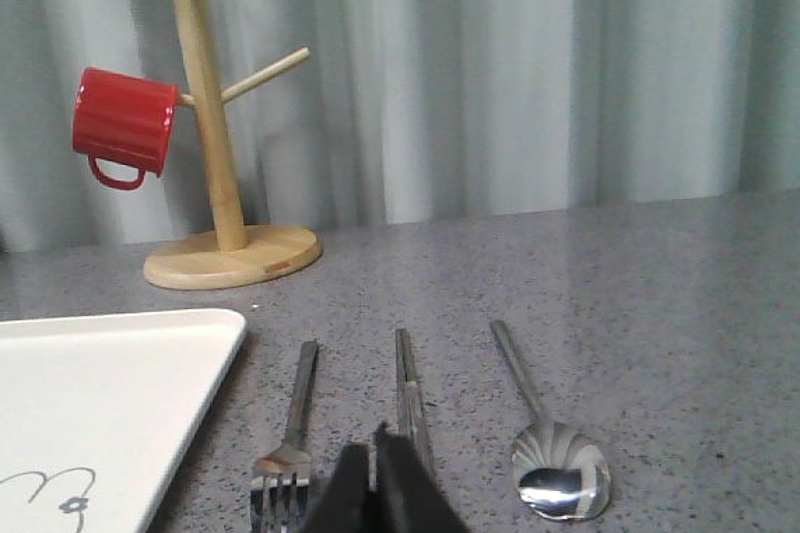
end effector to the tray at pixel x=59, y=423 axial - 8.3 inches
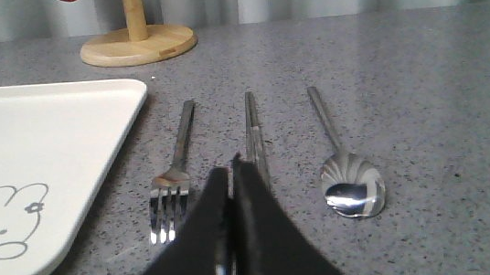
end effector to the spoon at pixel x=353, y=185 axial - 5.2 inches
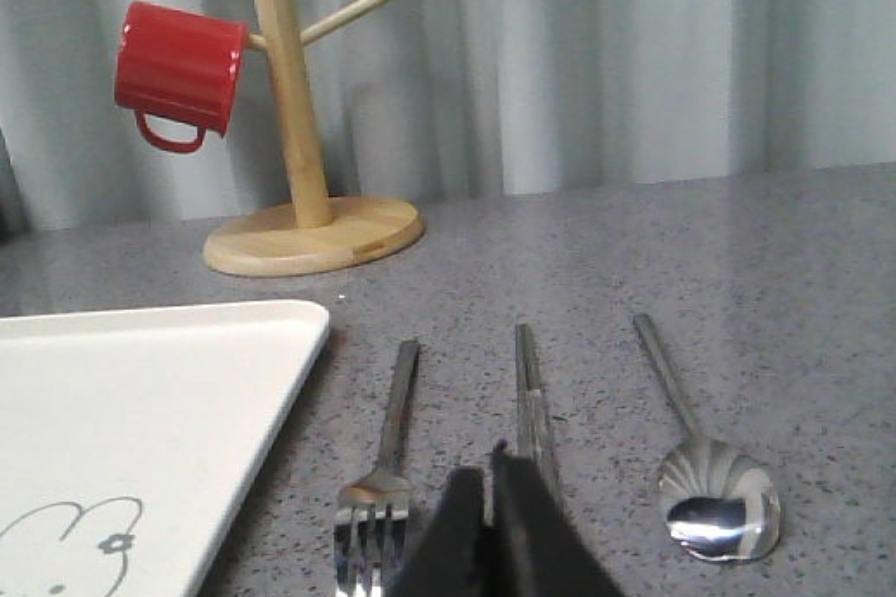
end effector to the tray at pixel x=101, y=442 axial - 8.3 inches
